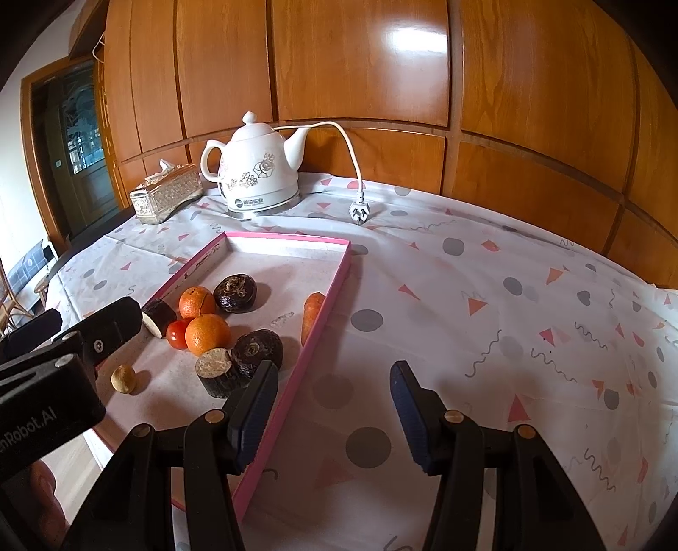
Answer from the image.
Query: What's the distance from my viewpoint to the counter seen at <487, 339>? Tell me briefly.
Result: Roughly 22.4 centimetres.
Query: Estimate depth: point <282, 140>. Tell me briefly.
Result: 40.5 centimetres or so.
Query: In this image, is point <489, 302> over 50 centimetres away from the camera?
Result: no
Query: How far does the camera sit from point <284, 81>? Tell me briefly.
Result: The depth is 41.7 centimetres.
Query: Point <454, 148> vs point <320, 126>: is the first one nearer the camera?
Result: yes
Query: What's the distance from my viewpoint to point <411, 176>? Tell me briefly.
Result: I'd say 45.1 centimetres.
